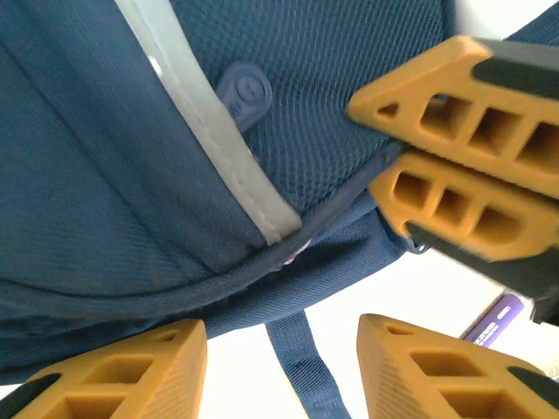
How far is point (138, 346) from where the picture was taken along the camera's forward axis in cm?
7.5

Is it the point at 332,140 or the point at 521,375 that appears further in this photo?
the point at 332,140

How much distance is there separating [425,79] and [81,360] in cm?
9.4

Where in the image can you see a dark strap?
(301, 358)

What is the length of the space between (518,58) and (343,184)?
4.2 centimetres

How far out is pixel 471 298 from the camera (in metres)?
0.266

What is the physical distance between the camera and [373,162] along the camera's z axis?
0.086 metres

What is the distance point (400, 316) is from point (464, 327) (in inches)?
3.16

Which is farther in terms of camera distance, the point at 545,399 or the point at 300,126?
the point at 300,126

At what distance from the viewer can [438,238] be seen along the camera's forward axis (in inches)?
3.41

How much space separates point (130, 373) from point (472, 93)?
9.3 centimetres

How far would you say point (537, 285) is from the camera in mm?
79

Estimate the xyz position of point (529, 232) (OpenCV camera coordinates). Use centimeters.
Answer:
(5.5, 0.5, 7.3)

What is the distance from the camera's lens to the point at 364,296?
208mm

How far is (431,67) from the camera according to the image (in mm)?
73

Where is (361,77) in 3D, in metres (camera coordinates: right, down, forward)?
(0.024, -0.038, 0.098)

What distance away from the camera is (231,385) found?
174mm
